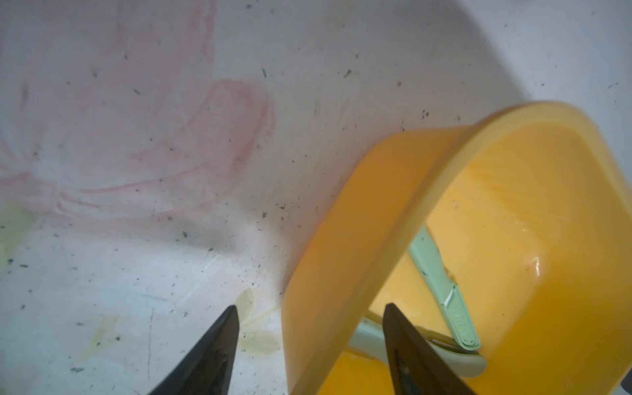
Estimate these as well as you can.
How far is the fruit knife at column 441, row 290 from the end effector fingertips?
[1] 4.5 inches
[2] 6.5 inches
1
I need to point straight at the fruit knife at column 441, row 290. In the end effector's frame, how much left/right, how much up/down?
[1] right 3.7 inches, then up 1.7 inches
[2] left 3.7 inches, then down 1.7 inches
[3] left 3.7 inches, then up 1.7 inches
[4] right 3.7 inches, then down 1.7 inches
4
